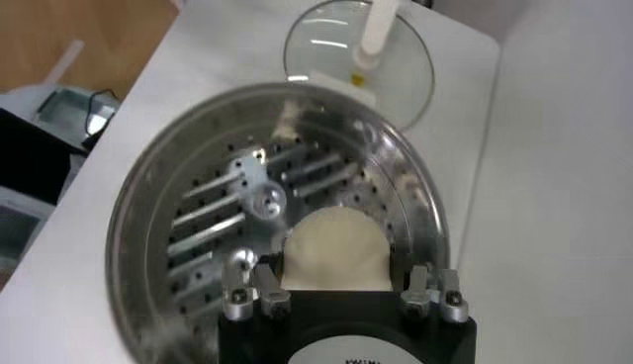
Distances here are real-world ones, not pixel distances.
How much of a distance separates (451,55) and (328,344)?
0.647m

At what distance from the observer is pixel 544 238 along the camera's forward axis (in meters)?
0.386

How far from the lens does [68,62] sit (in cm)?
127.4

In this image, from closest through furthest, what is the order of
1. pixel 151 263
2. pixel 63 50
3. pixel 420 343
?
pixel 420 343, pixel 151 263, pixel 63 50

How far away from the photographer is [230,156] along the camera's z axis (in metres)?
0.361

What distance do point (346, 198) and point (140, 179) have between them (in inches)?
8.15

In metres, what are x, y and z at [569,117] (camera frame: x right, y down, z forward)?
(0.327, -0.087, 0.422)

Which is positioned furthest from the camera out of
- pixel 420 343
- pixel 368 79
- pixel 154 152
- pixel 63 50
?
pixel 63 50

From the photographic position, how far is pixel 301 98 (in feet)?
1.074

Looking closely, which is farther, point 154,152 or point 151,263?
point 151,263

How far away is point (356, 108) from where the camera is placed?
320mm

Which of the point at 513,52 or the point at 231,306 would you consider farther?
the point at 513,52

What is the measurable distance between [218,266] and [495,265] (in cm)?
37.5

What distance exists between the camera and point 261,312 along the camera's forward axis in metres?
0.149

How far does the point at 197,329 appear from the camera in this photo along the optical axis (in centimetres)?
31.1

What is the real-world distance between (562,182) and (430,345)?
36.6 centimetres

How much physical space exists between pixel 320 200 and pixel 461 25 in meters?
0.537

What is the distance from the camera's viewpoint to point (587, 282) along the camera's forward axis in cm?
31.4

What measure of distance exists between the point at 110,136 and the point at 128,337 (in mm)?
358

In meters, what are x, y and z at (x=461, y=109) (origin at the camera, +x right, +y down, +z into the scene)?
(0.264, -0.138, 0.602)

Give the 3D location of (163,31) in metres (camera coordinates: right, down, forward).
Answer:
(-0.670, -0.651, 1.376)

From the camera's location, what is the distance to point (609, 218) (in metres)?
0.316

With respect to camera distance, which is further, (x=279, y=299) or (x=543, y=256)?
(x=543, y=256)
